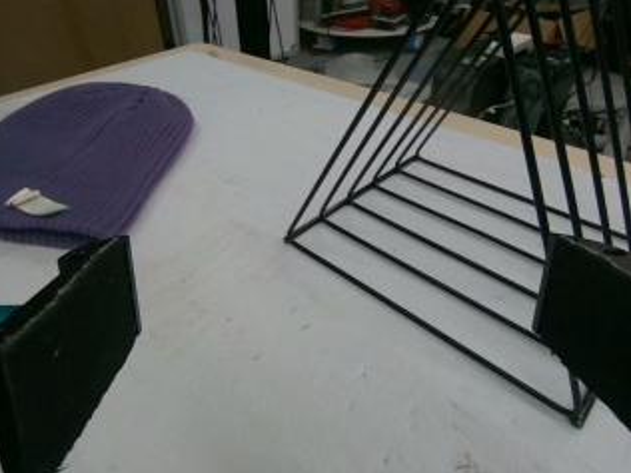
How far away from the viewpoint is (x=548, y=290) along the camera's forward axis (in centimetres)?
9.6

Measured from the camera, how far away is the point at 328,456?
18.7cm

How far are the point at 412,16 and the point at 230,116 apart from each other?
256.6 cm

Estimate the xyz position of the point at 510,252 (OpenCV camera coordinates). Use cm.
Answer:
(12.7, 1.0, 29.1)

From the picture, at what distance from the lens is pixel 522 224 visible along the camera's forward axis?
314 millimetres

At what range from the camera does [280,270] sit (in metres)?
0.279

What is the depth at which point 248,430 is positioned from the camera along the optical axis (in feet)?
0.643

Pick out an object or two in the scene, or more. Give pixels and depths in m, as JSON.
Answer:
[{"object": "beanie", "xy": [56, 162], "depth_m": 0.373}, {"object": "rack", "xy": [486, 236], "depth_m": 0.302}]

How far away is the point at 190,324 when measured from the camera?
0.244m

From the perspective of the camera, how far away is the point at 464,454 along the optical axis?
0.188 meters

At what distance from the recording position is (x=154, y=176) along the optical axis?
36.2 centimetres

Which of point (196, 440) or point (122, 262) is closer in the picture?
point (122, 262)

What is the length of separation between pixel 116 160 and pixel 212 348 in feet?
0.724

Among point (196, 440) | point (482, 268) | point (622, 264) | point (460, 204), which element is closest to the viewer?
point (622, 264)

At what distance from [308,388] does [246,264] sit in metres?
0.099

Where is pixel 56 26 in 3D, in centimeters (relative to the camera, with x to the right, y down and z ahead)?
(-102.9, -83.6, 165.3)

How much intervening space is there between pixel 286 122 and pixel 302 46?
8.570 ft

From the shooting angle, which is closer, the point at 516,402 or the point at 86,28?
the point at 516,402
